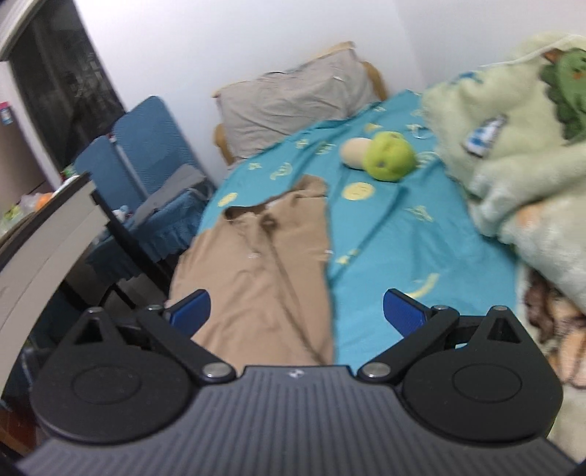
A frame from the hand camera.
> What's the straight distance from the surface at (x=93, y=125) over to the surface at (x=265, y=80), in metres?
1.054 metres or so.
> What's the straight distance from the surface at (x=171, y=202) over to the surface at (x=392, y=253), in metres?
0.974 metres or so.
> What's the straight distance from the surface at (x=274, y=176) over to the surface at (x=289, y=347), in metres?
0.569 metres or so.
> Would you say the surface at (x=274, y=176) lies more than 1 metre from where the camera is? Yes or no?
No
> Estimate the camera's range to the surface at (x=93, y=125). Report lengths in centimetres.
Approximately 115.7 centimetres.
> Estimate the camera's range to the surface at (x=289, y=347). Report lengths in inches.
Somewhere near 12.2 inches.
